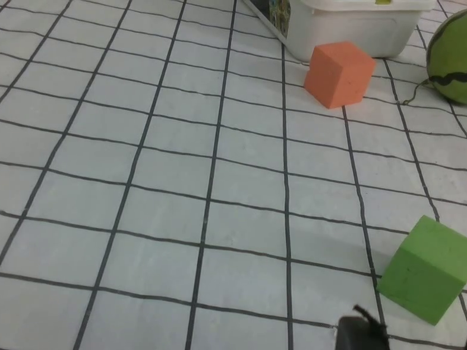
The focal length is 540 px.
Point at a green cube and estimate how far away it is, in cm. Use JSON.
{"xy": [430, 269], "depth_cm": 25.9}
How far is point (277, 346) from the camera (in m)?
0.248
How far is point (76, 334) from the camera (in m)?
0.235
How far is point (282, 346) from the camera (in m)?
0.249
